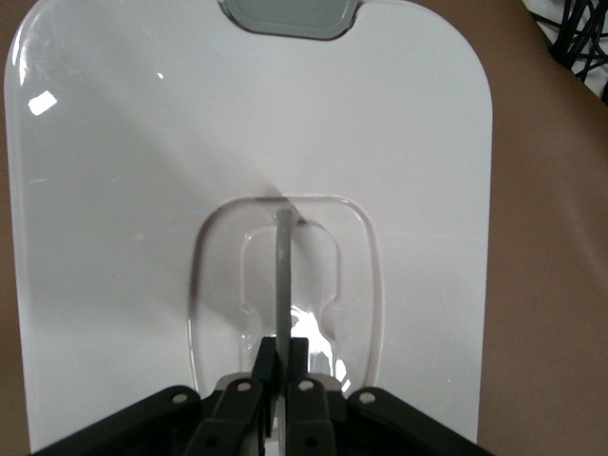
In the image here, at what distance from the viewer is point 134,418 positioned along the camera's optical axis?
0.331ft

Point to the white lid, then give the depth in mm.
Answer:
(124,190), 192 mm

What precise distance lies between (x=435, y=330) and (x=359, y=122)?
0.442 feet

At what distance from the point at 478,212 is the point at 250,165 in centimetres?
14.0

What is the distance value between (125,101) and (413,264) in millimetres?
184

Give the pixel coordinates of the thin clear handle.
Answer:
(281, 275)

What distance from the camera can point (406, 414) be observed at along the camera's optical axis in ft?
0.33

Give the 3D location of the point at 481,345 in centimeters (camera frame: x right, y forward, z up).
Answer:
(11.0, 23.1, -7.2)

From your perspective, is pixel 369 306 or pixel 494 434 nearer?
pixel 369 306

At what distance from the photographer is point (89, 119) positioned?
183mm

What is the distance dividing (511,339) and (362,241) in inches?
15.65

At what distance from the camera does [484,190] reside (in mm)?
222

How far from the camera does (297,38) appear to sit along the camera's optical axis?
0.20m

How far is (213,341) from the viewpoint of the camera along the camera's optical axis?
0.20m

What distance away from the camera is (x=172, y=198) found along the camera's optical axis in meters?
0.20

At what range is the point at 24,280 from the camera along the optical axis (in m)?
0.18

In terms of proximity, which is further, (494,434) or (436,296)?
(494,434)

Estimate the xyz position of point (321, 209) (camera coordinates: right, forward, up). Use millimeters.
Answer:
(9, 216, 13)

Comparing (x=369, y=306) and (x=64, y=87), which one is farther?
(x=369, y=306)
